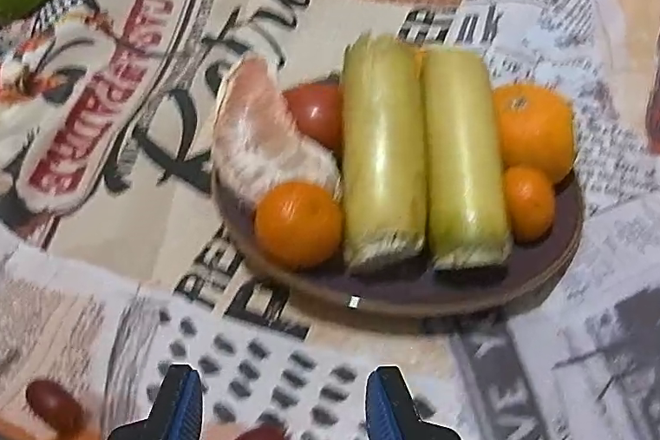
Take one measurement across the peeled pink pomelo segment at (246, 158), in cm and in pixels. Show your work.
Real span ≈ 4.5 cm
Endpoints: (219, 178), (295, 124)
Span in pixels = √((295 - 219)² + (178 - 124)²) = 93 px
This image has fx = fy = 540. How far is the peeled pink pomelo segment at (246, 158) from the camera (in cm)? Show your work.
Depth = focal length × real span / span in pixels = 540 × 4.5 / 93 = 26.1 cm
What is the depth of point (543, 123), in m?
0.24
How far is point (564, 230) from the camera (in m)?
0.23
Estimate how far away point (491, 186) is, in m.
0.22
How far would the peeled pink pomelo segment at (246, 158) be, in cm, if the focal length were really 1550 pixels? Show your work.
Depth = focal length × real span / span in pixels = 1550 × 4.5 / 93 = 75.0 cm
